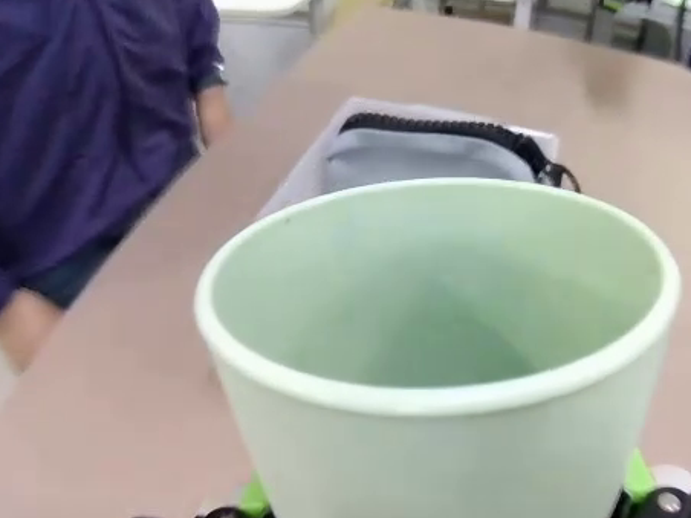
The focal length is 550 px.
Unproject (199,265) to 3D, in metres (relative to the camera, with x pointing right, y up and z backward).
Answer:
(-0.136, -0.005, -0.503)

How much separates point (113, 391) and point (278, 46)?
142.0 centimetres

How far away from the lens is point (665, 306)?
0.069 meters

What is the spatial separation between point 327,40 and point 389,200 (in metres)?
0.768

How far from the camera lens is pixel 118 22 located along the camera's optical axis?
53.2 cm

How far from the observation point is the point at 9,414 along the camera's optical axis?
1.323ft

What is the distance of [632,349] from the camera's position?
0.206ft

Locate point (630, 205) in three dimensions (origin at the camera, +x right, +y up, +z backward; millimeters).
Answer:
(296, 58, -521)

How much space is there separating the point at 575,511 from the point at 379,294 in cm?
6.9

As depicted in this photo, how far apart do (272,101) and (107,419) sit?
45.1 centimetres

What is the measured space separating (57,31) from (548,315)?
54.5 centimetres

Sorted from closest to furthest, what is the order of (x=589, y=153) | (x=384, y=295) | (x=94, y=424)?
(x=384, y=295) → (x=94, y=424) → (x=589, y=153)

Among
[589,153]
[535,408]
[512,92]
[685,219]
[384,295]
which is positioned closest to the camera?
[535,408]

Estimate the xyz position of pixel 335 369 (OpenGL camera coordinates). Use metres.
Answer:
(-0.003, -0.026, -0.130)

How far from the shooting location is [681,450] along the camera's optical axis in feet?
1.110

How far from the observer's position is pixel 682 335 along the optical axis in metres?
0.407

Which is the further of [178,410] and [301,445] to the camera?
[178,410]

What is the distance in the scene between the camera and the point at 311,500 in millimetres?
77

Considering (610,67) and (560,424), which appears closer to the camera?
(560,424)

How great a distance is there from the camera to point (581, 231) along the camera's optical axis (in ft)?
0.346

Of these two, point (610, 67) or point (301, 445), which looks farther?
point (610, 67)

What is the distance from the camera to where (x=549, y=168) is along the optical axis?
439 millimetres

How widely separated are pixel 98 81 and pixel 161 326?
0.283 m
